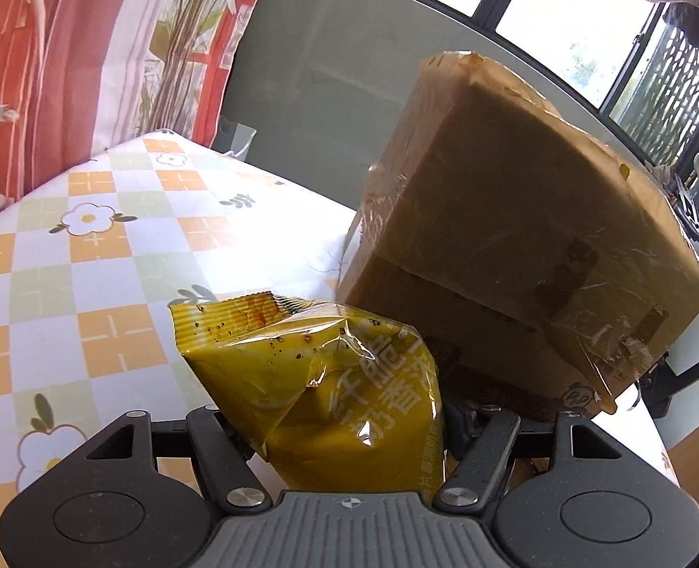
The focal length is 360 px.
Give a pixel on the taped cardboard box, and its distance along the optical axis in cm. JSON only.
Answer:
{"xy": [505, 220], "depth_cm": 19.6}

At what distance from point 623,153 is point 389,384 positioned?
74.82 inches

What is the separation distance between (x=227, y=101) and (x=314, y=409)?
1.483 m

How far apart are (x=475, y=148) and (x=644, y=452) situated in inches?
19.49

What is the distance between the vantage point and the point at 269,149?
140.4cm

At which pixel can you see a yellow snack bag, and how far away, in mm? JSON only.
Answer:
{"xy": [321, 365], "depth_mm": 95}

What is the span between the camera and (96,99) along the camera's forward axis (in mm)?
334

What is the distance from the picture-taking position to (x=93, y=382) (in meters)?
0.173

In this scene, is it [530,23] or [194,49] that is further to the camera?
[530,23]

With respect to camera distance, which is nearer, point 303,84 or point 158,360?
point 158,360

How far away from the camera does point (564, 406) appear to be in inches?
11.30

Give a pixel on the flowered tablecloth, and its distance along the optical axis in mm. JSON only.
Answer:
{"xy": [94, 288], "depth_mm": 222}

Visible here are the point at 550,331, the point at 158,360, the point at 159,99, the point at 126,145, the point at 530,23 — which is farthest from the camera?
the point at 530,23

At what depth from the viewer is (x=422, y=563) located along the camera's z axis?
4.2 centimetres

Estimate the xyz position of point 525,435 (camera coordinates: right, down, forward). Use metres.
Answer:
(0.049, 0.041, 0.086)

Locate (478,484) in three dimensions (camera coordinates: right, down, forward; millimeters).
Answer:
(26, 40, 61)

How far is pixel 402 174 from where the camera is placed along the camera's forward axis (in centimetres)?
21.8

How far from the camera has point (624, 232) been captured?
0.184 metres

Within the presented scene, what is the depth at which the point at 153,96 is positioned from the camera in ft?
1.504

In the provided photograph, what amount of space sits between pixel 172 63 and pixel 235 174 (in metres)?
0.253
